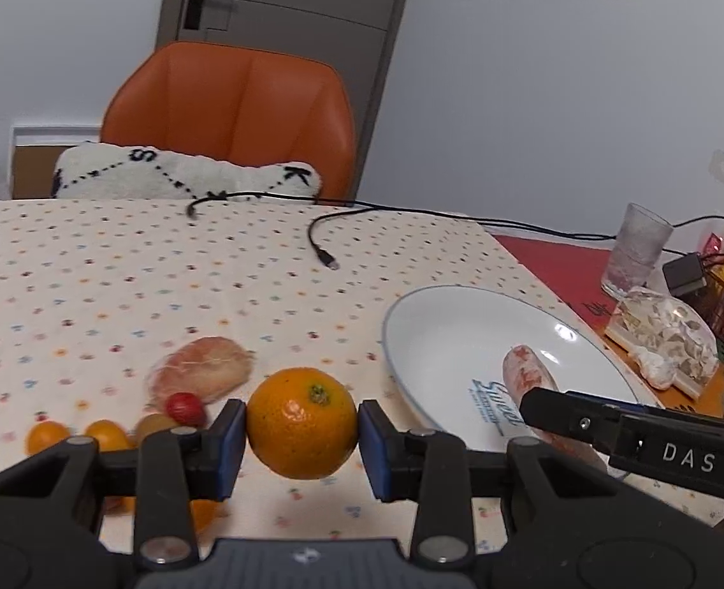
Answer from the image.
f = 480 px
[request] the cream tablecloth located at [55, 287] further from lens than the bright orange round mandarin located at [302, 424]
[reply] Yep.
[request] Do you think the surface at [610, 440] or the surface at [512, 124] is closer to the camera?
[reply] I'd say the surface at [610, 440].
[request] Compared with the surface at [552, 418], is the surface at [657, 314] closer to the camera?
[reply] Nope.
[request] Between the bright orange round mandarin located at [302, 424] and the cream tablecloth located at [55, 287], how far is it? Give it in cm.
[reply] I get 27.6 cm.
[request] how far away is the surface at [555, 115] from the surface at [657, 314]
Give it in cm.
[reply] Somewhere around 81.0 cm.
